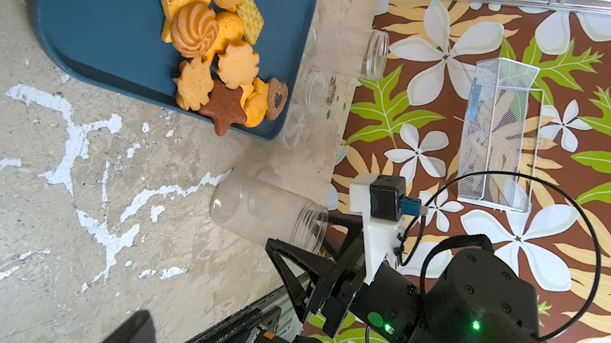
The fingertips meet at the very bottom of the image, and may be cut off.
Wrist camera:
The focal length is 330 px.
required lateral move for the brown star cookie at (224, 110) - Left.
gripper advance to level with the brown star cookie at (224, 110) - 23.3 centimetres.
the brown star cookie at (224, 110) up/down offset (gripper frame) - 2.5 centimetres down.
